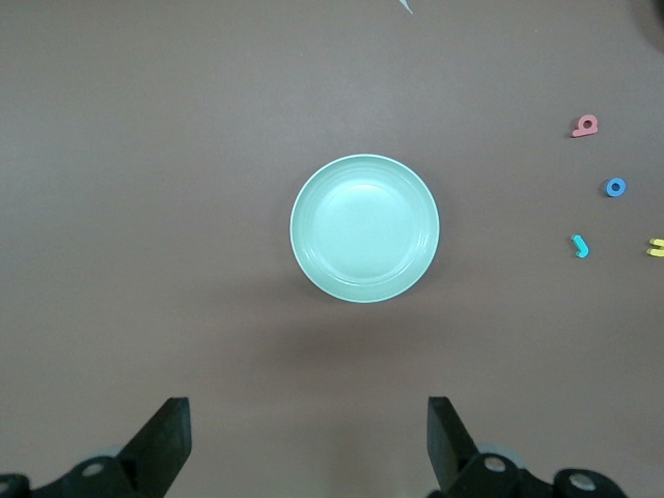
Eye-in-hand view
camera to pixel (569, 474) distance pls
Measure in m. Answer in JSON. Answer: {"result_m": 0.099}
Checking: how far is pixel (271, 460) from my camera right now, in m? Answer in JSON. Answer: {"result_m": 0.620}
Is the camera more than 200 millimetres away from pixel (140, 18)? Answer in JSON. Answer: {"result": true}
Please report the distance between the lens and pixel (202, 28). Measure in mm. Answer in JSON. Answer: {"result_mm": 517}
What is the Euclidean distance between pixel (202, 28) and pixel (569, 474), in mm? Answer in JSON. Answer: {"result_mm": 590}
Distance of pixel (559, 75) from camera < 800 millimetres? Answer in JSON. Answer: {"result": true}
